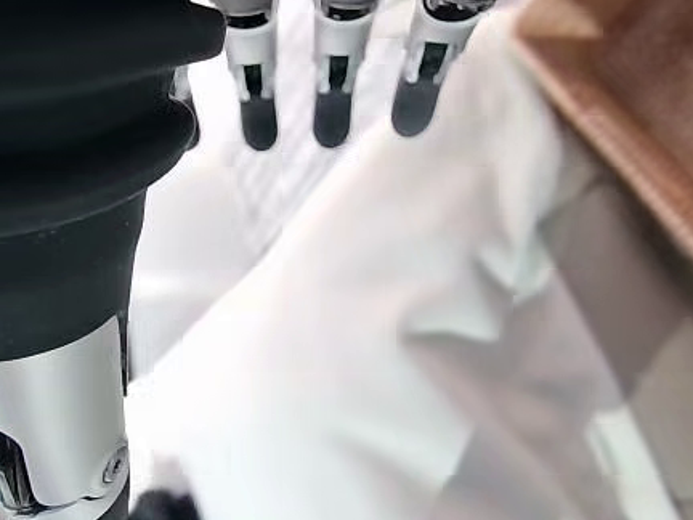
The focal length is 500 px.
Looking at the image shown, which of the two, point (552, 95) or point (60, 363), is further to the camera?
point (552, 95)

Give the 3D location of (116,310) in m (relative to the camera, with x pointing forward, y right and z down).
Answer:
(0.064, -0.031, 0.007)

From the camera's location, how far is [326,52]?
146 mm

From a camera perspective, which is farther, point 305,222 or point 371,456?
point 305,222

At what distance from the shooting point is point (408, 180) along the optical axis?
42.4 cm

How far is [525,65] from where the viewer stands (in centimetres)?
47.7

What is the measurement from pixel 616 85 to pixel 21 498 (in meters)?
0.537

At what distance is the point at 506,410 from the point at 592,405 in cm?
7.2

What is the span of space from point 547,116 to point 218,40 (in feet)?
1.448

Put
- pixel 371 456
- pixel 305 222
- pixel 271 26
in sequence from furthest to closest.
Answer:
pixel 305 222
pixel 371 456
pixel 271 26

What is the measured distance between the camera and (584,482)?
37.6cm

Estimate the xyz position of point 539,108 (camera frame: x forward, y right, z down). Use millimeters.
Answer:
(463, 159, -127)

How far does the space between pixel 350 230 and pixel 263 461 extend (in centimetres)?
18.9

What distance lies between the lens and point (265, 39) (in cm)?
14.2

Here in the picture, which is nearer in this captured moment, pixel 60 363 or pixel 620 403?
pixel 60 363

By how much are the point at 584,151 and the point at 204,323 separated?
359 millimetres

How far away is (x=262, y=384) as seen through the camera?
1.263 feet

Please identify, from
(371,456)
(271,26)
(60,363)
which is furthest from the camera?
(371,456)

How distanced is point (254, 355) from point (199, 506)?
5.64 inches

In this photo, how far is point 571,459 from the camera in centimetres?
38.0

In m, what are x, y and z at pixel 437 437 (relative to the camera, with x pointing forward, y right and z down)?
(0.346, 0.058, 0.116)

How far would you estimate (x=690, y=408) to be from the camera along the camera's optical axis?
37.8 centimetres

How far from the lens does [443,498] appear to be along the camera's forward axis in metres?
0.334
